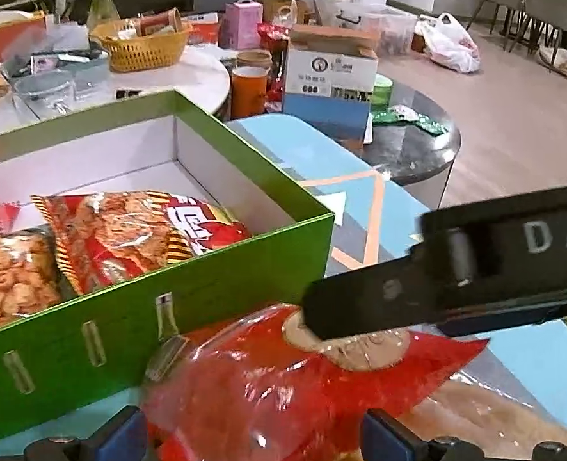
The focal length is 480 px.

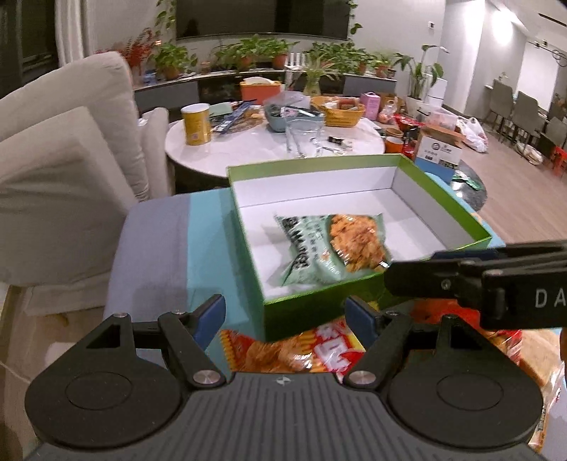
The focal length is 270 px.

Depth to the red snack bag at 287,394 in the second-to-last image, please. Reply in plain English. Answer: Its depth is about 15.0 centimeters.
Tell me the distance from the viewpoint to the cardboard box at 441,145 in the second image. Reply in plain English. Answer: 65.0 centimeters or so.
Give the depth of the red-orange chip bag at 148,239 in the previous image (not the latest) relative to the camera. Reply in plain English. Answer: About 23.4 centimeters.
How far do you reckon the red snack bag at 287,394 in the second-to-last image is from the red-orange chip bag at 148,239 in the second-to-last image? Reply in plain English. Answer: 12.0 centimeters or so.
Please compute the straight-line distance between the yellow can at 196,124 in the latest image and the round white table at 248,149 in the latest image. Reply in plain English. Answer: It's about 18.1 centimeters.
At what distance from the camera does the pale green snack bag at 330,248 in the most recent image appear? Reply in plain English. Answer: Its depth is about 25.7 centimeters.
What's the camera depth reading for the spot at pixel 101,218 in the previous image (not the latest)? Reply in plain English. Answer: It's roughly 22.9 centimeters from the lens.
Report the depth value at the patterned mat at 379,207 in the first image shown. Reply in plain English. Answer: It's about 37.7 centimeters away.
